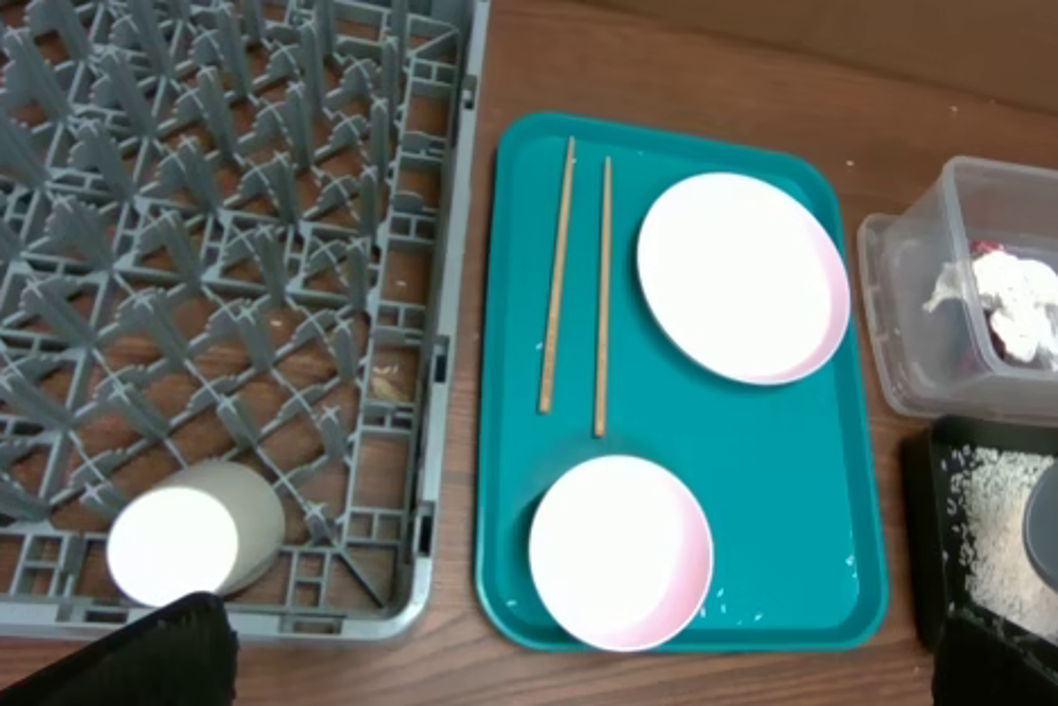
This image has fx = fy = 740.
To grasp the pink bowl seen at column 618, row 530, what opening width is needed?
Maybe 11.8 centimetres.
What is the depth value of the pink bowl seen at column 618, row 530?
Looks like 48.3 centimetres.
